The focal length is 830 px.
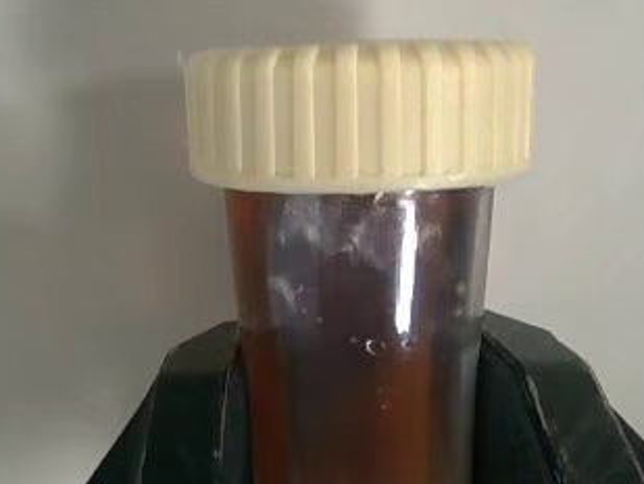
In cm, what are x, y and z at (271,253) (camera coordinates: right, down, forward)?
(-0.5, 0.1, 7.7)

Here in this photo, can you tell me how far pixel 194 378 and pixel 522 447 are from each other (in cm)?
3.1

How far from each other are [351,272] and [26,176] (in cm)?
5.2

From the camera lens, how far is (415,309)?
0.249 feet

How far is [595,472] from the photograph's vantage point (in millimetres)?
67

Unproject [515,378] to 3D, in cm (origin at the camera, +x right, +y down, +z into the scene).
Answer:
(1.8, 1.3, 7.8)

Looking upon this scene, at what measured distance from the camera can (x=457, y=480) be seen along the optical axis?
0.274ft

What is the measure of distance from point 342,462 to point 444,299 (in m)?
0.02

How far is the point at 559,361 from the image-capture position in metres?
0.08

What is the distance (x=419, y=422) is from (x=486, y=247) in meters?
0.02

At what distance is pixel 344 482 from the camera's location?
79mm

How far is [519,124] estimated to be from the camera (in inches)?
3.07

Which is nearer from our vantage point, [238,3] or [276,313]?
[276,313]

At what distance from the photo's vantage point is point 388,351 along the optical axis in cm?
7.6

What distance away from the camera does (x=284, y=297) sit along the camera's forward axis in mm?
77

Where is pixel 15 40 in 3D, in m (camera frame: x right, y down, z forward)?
(-0.038, -0.025, 0.102)

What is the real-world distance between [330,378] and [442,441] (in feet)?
0.04

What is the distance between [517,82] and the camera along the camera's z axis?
0.252 feet

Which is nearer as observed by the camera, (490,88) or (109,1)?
(490,88)
